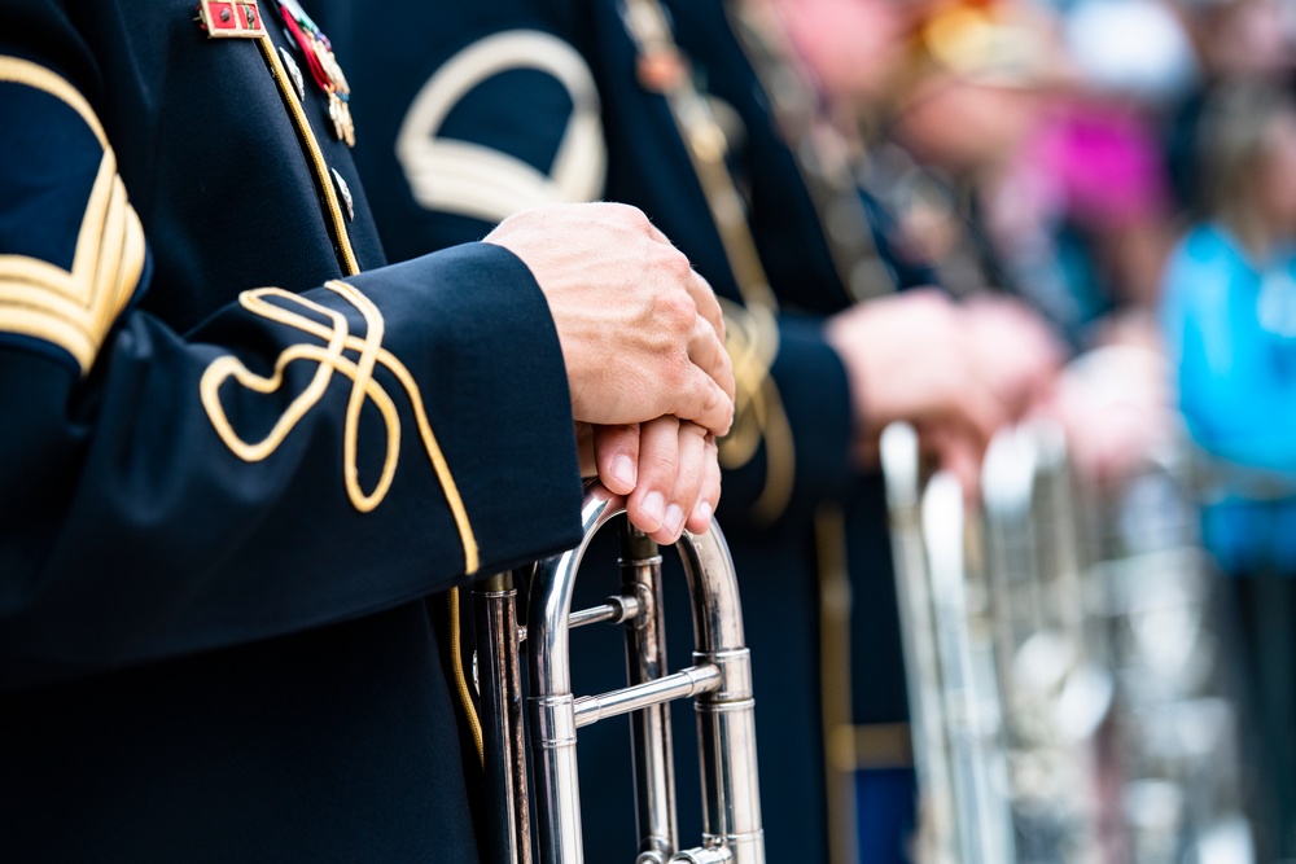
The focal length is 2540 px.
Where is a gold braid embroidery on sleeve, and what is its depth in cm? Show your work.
Position in the image: (322, 381)
Endpoints: (239, 301), (477, 552)
Apparent size = sqrt((477 - 239)^2 + (552 - 301)^2) = 346 px
Actual size ≈ 17.0 cm
Depth = focal length * actual size / apparent size = 2540 * 17.0 / 346 = 124.8 cm
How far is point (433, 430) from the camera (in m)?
1.271
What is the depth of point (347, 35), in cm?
184.7
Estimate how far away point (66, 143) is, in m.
1.220
